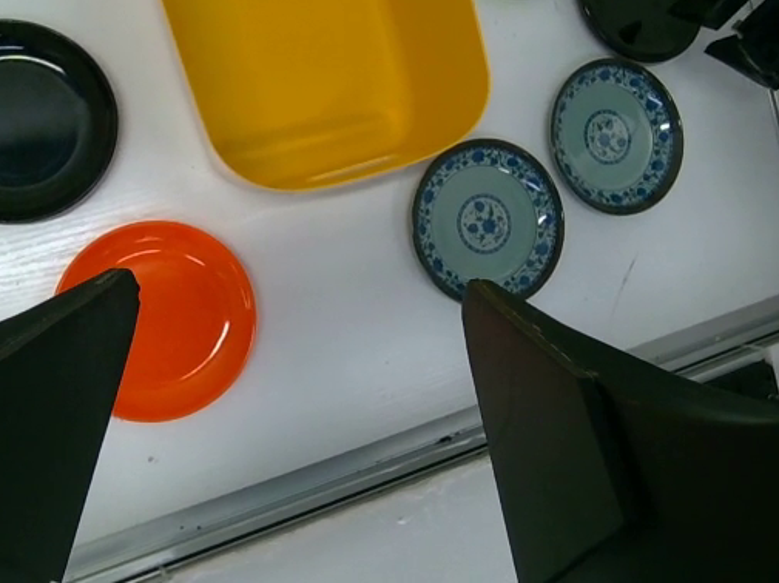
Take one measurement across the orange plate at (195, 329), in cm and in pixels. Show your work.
Real size ≈ 14.8 cm
Edge pixels: (126, 227), (207, 402)
Apparent size = √((207 − 126)² + (402 − 227)²) = 193 px
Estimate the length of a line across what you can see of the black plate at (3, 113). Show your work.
Real size ≈ 14.7 cm
Edge pixels: (5, 20), (5, 221)
Apparent size = 221 − 20 = 201 px
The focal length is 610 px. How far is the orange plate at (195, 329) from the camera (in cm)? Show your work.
Depth = focal length × real size / apparent size = 610 × 14.8 / 193 = 46.8 cm
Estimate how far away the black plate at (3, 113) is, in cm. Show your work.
Depth = focal length × real size / apparent size = 610 × 14.7 / 201 = 44.6 cm
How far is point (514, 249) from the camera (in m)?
0.552
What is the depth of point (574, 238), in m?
0.572
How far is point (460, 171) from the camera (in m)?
0.541
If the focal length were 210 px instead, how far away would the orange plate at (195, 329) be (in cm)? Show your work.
Depth = focal length × real size / apparent size = 210 × 14.8 / 193 = 16.1 cm
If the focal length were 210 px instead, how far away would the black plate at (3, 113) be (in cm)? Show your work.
Depth = focal length × real size / apparent size = 210 × 14.7 / 201 = 15.4 cm
